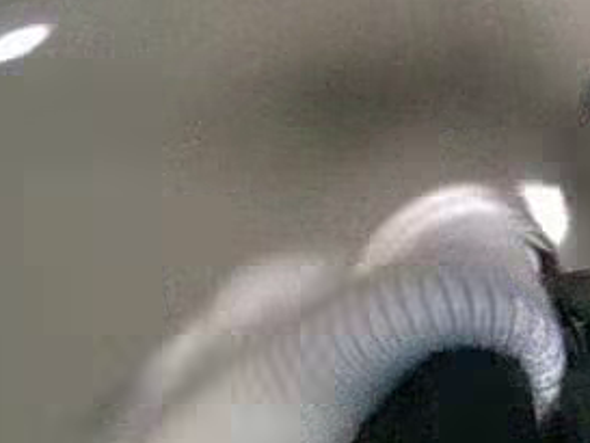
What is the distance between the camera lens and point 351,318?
74mm

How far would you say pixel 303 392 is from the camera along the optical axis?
0.255ft

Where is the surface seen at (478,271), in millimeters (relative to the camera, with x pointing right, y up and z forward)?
(15, -4, 72)

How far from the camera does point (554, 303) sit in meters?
0.07

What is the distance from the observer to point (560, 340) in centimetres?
7.1

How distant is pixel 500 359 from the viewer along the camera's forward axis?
70 millimetres

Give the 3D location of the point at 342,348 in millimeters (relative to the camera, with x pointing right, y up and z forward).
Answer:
(4, -11, 74)

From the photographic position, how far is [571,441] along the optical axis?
0.06m

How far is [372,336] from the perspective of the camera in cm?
7.3

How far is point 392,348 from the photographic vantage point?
2.83 inches

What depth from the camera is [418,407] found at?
2.66 inches
